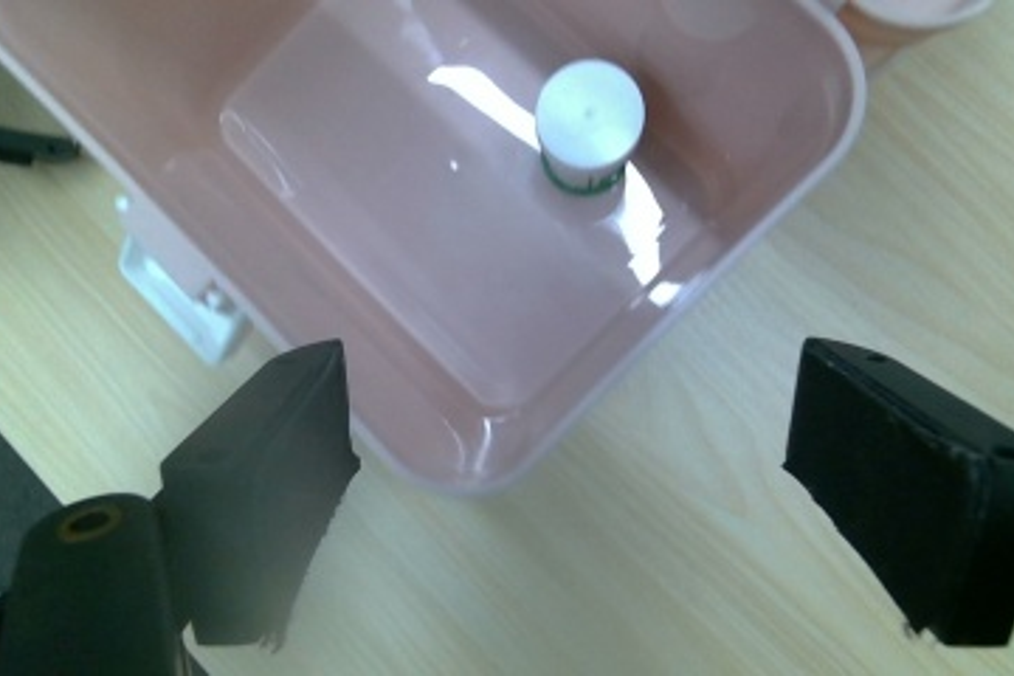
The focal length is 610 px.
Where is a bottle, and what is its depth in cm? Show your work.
Position in the image: (590, 125)
Edges: (536, 126), (643, 126)
Apparent size = 643 - 536 = 107 px
True size ≈ 3.9 cm
Distance = focal length · true size / apparent size = 610 · 3.9 / 107 = 22.2 cm
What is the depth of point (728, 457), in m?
0.278
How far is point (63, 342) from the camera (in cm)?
30.0
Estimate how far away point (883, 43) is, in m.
0.166
